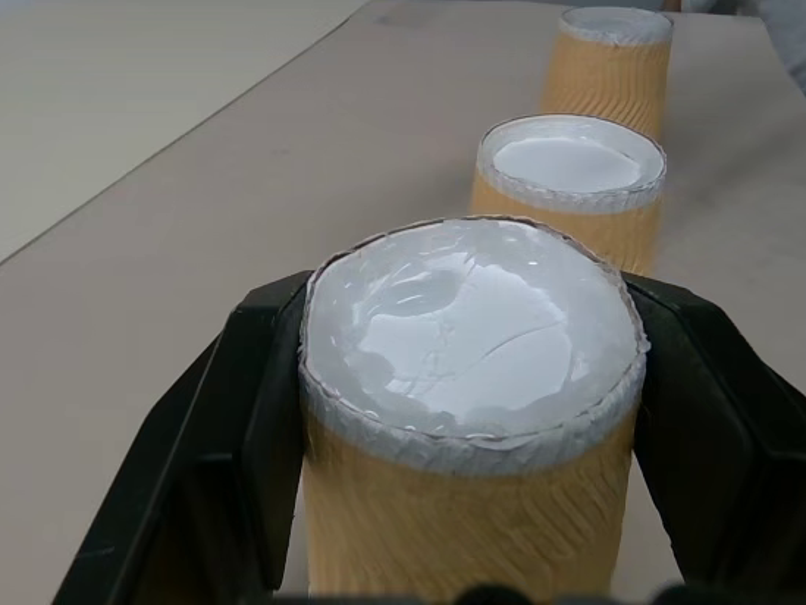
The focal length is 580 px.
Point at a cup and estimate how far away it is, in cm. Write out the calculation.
Pixel: (474, 347)
Opposite edges: (306, 410), (634, 410)
Apparent span = 634 − 306 = 328 px
Physical span ≈ 4.4 cm
Depth = focal length × physical span / apparent span = 580 × 4.4 / 328 = 7.8 cm
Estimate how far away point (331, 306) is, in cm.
8.7
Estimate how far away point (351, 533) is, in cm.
7.9
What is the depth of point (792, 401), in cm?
6.4
